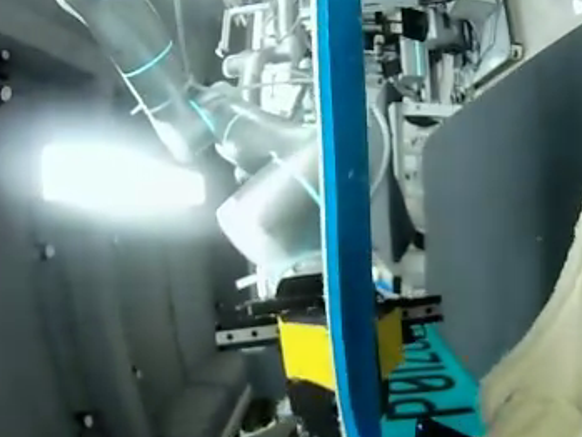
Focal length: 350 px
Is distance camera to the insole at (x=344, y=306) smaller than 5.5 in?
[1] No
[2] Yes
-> 2
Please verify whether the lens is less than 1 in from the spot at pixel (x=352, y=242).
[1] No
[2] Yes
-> 1
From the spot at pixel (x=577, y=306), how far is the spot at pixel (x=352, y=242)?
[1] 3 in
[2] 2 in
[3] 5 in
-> 3
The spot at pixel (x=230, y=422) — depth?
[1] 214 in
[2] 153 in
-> 2
